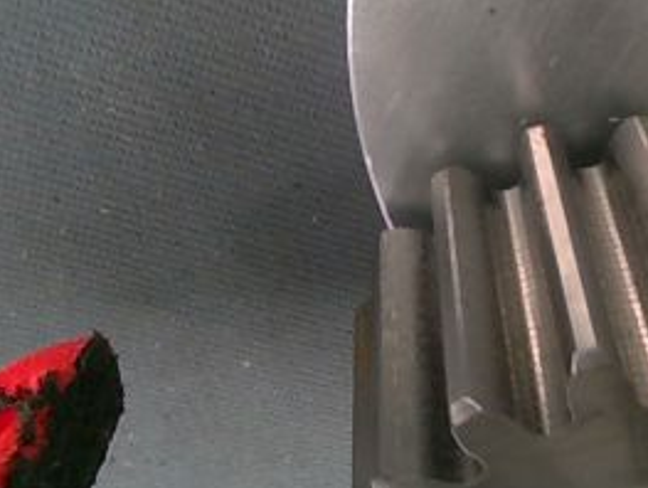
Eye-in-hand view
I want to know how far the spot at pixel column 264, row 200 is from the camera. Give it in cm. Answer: Approximately 11.2 cm.
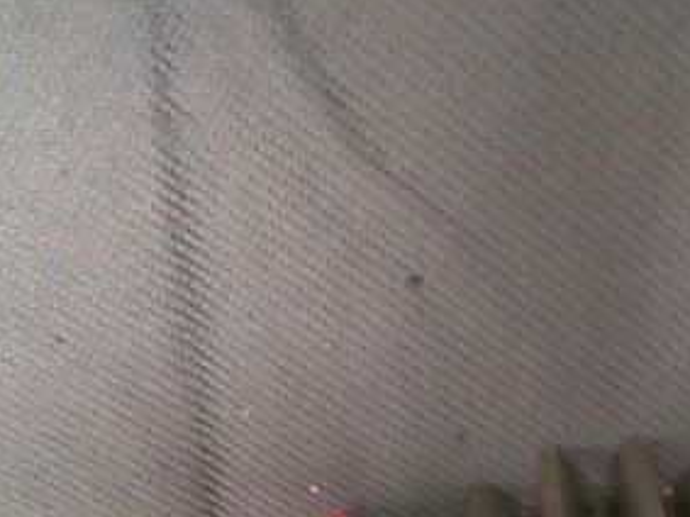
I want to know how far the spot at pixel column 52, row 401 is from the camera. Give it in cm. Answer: Approximately 9.8 cm.
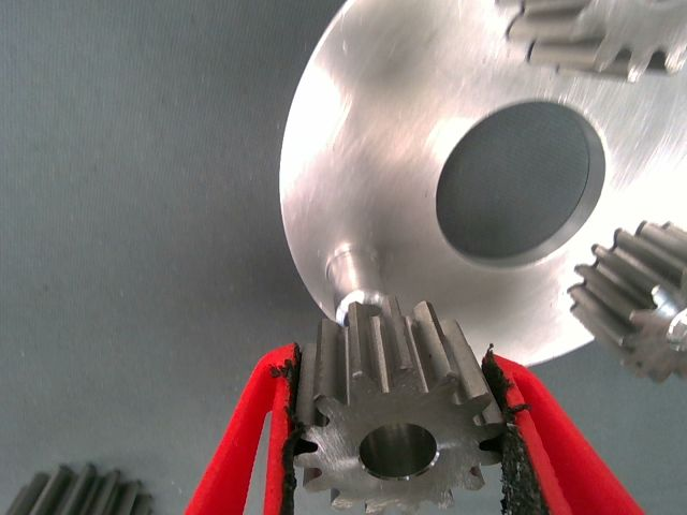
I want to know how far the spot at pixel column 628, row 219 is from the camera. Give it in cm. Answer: Approximately 13.5 cm.
